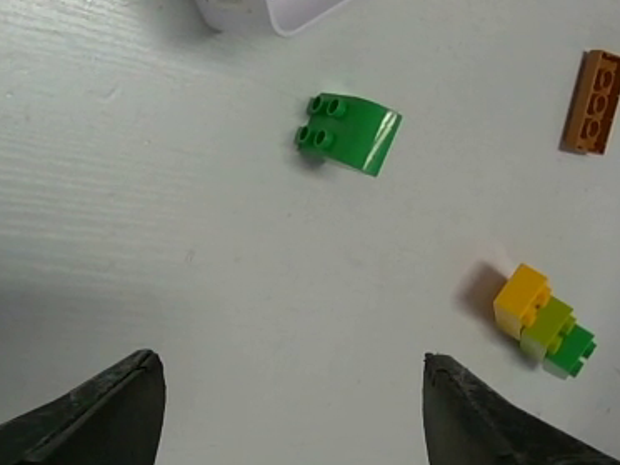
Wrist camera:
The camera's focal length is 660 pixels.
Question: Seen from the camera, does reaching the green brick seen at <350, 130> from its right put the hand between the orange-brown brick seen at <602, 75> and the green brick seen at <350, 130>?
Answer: yes

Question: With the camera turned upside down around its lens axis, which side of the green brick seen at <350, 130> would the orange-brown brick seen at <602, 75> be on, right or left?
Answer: left

